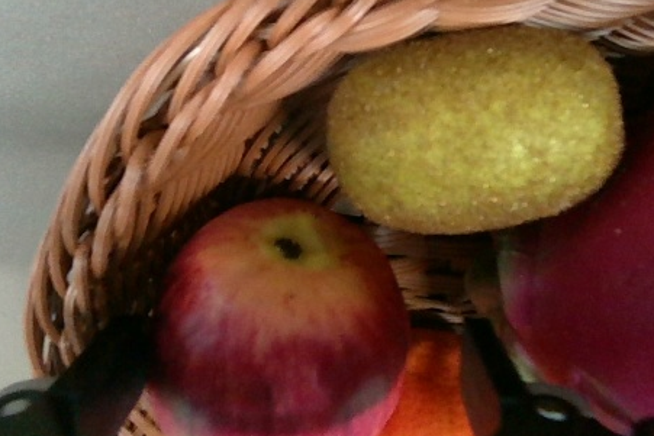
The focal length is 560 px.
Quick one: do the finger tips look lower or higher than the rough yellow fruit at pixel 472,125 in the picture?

lower

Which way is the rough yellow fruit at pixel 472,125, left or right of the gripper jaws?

right

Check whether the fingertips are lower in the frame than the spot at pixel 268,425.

no

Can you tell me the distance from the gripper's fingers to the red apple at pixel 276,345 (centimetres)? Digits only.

4.9

